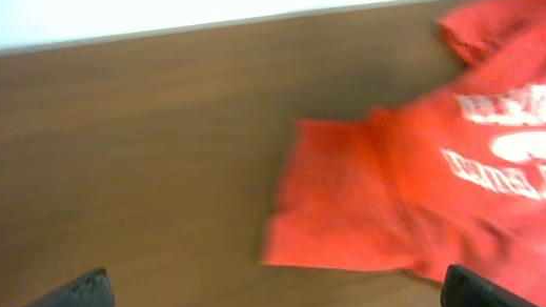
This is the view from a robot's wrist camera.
the spot at (421,7) depth: 61.4cm
nearer to lens (the spot at (115,63) / the spot at (288,209)): the spot at (288,209)
point-to-point distance the spot at (265,9)–the spot at (51,25): 28.9cm
the spot at (51,25) z-depth: 43.9cm
range to the spot at (265,9): 52.7cm
3D dist the spot at (421,7) to the spot at (312,303): 55.4cm
point-to-point distance the spot at (34,165)–the spot at (288,209): 27.6cm
